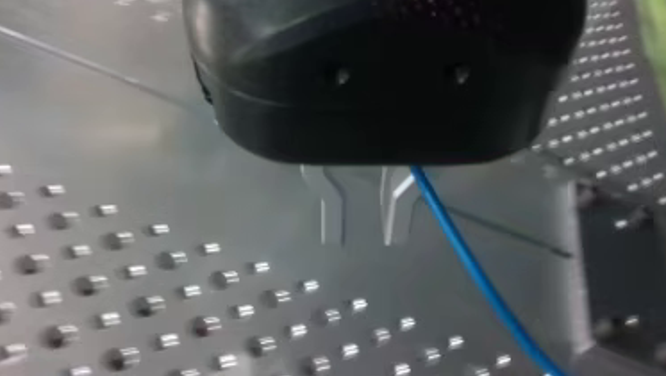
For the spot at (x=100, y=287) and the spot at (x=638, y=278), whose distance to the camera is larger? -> The spot at (x=638, y=278).
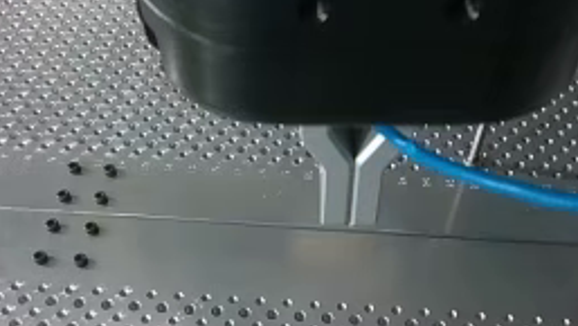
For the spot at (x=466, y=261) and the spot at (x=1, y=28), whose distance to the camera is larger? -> The spot at (x=1, y=28).
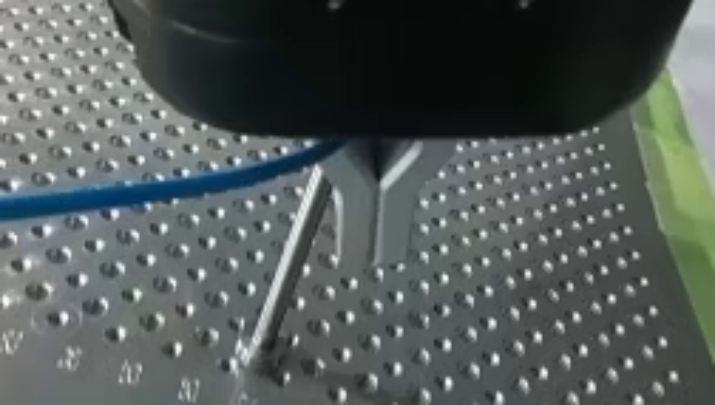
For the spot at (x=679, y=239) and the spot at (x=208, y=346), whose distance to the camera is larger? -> The spot at (x=679, y=239).
